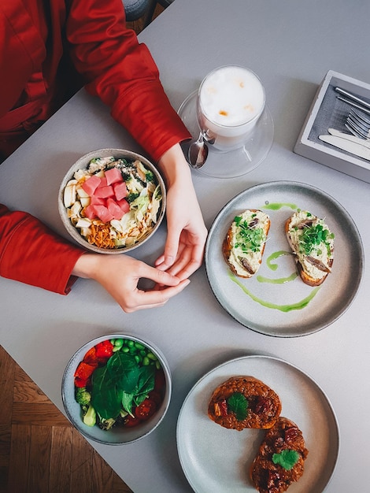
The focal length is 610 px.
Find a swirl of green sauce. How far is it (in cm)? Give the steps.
Pixel: (275, 305)
Endpoints: (230, 278), (306, 305)
Size in pixels = sqrt((306 - 230)**2 + (305 - 278)**2) = 81 px
True size ~ 12.5 cm
Depth = focal length * true size / size in pixels = 610 * 12.5 / 81 = 94.1 cm
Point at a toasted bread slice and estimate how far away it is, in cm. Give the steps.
Pixel: (310, 246)
Endpoints: (301, 210), (320, 283)
Size in pixels = sqrt((320 - 301)**2 + (283 - 210)**2) = 75 px
True size ~ 11.6 cm
Depth = focal length * true size / size in pixels = 610 * 11.6 / 75 = 94.3 cm
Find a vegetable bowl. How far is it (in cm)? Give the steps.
Pixel: (116, 389)
Endpoints: (78, 429), (156, 348)
Size in pixels = sqrt((156 - 78)**2 + (429 - 348)**2) = 112 px
True size ~ 16.7 cm
Depth = focal length * true size / size in pixels = 610 * 16.7 / 112 = 91.0 cm
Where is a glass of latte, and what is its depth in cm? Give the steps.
Pixel: (229, 106)
Endpoints: (220, 150), (238, 65)
Size in pixels = sqrt((238 - 220)**2 + (150 - 65)**2) = 87 px
True size ~ 13.2 cm
Depth = focal length * true size / size in pixels = 610 * 13.2 / 87 = 92.6 cm
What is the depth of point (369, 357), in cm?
94.5
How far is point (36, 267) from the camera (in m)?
0.928
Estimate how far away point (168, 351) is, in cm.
95.7
